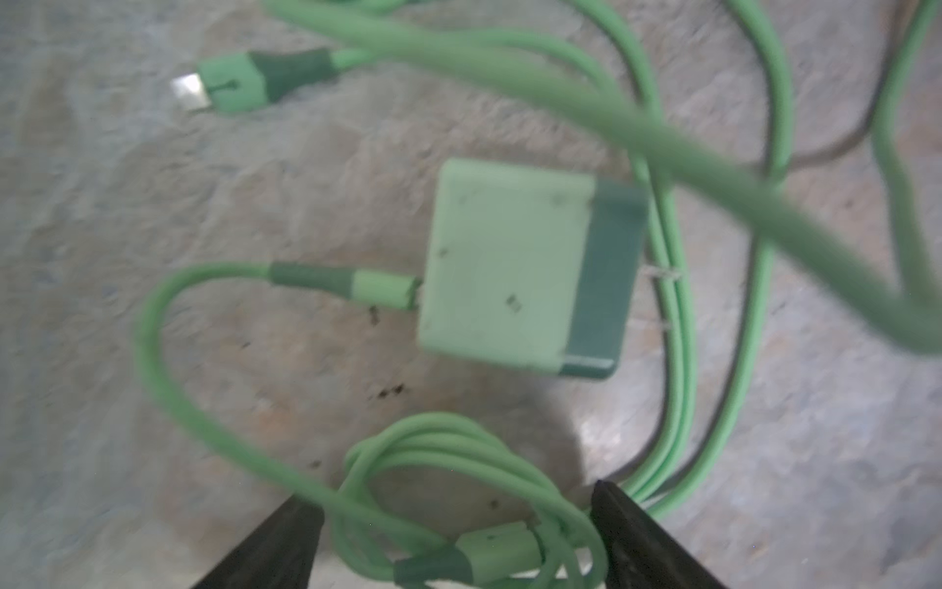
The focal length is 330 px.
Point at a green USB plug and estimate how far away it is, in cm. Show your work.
Position in the image: (237, 82)
Edges: (174, 94), (334, 65)
Span in pixels = sqrt((334 - 174)**2 + (94 - 65)**2) = 163 px
Physical span ~ 4.4 cm
Distance = focal length * physical span / span in pixels = 330 * 4.4 / 163 = 8.9 cm
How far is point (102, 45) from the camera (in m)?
0.088
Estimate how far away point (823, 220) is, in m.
0.094
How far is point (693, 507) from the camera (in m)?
0.104
